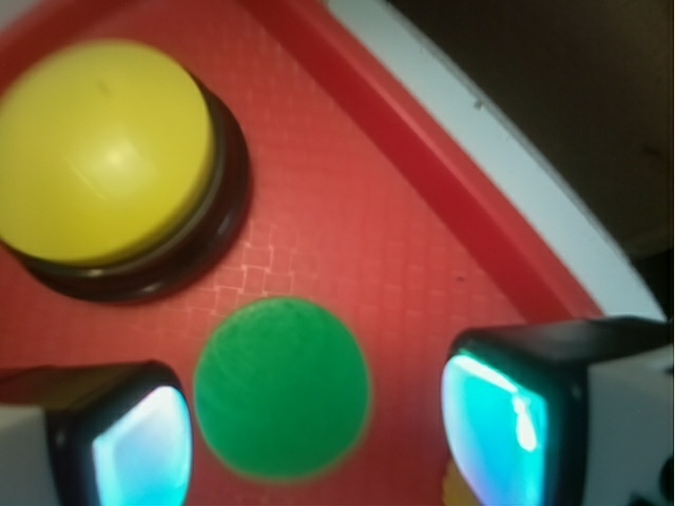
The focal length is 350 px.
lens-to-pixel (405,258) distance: 127 mm
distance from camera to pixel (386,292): 123 mm
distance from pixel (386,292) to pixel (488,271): 40 mm
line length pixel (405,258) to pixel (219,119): 79 mm
